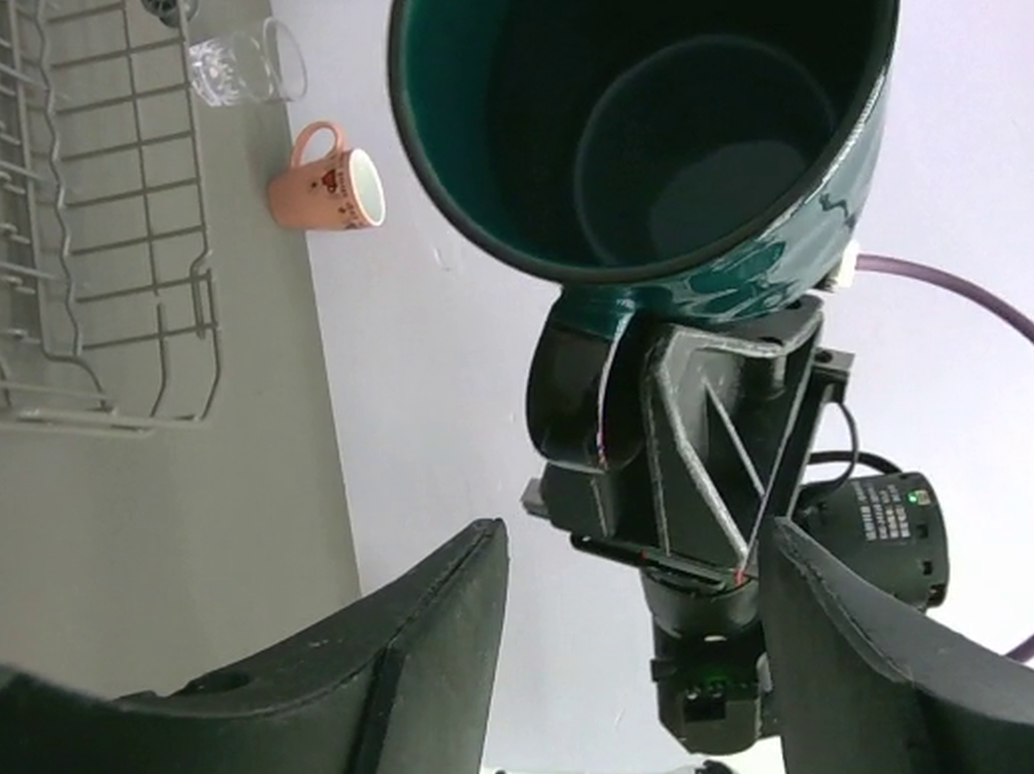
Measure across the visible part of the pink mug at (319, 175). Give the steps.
Real size ≈ 8.4 cm
Edges: (282, 175), (378, 175)
Apparent size = 378 - 282 = 96 px
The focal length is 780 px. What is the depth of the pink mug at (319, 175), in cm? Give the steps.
Distance from the camera = focal length × real size / apparent size = 780 × 8.4 / 96 = 68.2 cm
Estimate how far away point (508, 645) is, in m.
0.833
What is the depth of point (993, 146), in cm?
73.9
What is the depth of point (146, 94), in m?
0.474
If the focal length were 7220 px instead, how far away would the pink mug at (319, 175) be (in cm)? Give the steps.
Distance from the camera = focal length × real size / apparent size = 7220 × 8.4 / 96 = 631.8 cm
